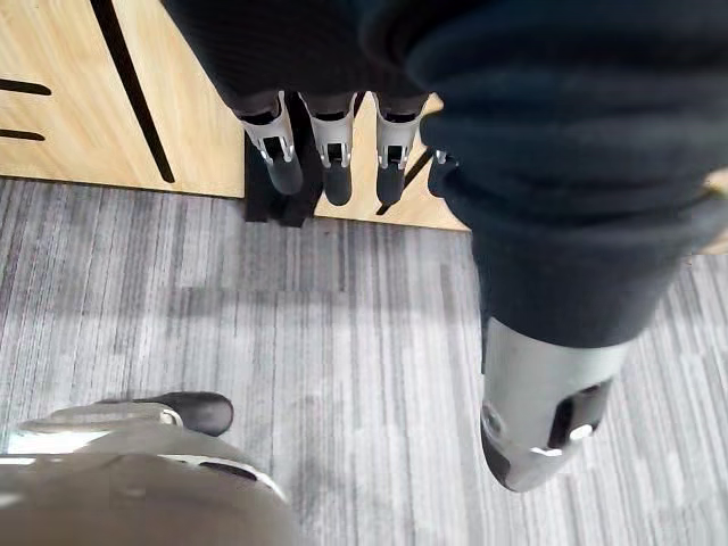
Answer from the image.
- point (393, 113) camera distance: 147 mm.
- depth gap point (474, 380) vs point (386, 65): 656 mm.
- point (305, 466) distance to camera: 592 mm.
- estimated depth of point (454, 385): 720 mm.
- point (246, 366) observed depth: 595 mm.
- point (602, 510) camera depth: 754 mm.
